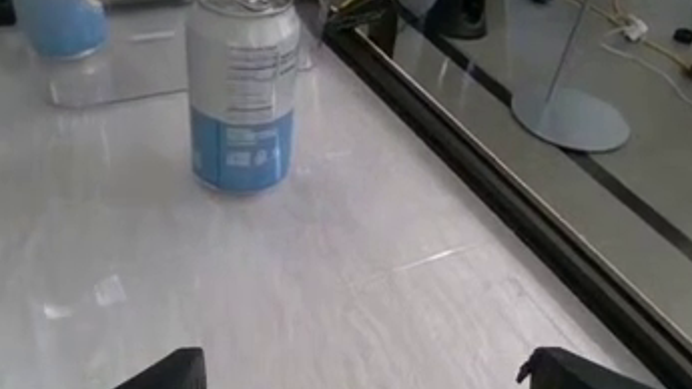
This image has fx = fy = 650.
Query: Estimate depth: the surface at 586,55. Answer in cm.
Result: 290.8 centimeters
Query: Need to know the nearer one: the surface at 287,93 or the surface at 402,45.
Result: The surface at 287,93
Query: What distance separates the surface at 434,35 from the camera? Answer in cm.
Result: 285.4 centimeters
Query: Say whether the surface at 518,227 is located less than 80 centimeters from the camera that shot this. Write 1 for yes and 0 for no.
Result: 1
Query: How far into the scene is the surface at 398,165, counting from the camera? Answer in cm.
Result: 48.2 centimeters
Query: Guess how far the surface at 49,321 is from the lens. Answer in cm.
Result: 32.8 centimeters
